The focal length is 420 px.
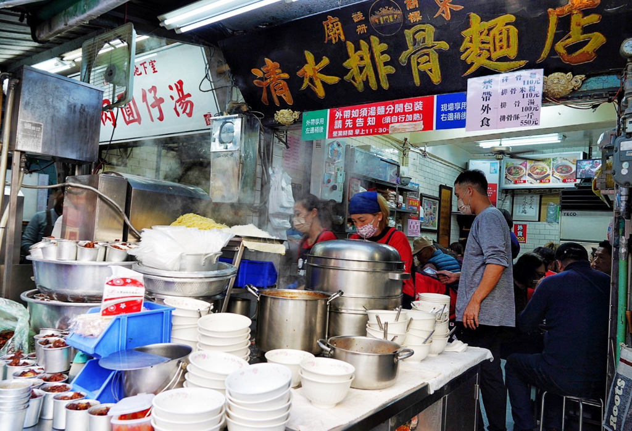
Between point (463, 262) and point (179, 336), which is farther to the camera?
point (463, 262)

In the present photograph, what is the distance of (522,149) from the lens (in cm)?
1041

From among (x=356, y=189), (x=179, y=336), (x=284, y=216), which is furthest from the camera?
(x=356, y=189)

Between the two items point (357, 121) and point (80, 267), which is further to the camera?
point (357, 121)

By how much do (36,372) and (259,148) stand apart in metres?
3.73

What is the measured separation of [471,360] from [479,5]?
278 cm

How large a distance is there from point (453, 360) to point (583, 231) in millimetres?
7502

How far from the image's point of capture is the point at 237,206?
496cm

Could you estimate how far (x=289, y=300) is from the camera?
202 centimetres

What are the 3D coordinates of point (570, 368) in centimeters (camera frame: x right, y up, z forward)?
(202, -121, 334)

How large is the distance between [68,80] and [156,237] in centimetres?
200

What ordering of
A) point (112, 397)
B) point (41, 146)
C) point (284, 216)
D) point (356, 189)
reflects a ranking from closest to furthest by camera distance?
point (112, 397) → point (41, 146) → point (284, 216) → point (356, 189)

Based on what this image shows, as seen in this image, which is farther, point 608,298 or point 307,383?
point 608,298

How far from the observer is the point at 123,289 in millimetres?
1679

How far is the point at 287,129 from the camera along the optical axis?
515cm

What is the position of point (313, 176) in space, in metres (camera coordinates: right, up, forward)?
(-0.04, 0.55, 5.87)

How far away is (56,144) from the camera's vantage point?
10.8ft

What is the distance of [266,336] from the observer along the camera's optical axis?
6.82ft

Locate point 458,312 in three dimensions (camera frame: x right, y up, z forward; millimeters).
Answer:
(1166, -793, 3439)

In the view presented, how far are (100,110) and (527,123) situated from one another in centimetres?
365

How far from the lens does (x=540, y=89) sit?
3.46 meters

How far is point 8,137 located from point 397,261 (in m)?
2.83

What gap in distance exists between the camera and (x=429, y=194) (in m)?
9.70
